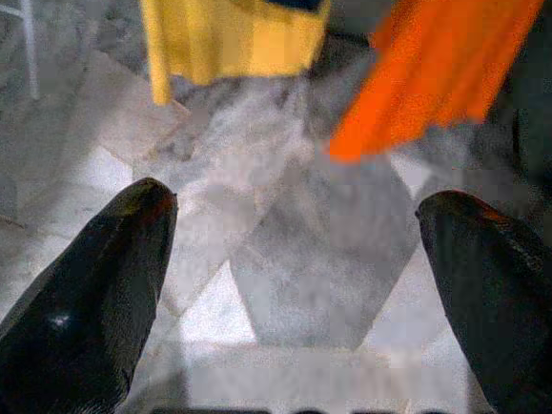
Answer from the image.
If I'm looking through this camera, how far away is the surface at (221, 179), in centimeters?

83.5 centimeters

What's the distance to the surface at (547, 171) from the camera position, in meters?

0.828 meters

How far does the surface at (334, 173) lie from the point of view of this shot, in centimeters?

87.0 centimeters

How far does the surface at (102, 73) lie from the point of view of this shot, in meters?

0.922 meters

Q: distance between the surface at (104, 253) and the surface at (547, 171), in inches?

38.6 inches

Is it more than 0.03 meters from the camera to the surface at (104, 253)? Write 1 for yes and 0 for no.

1

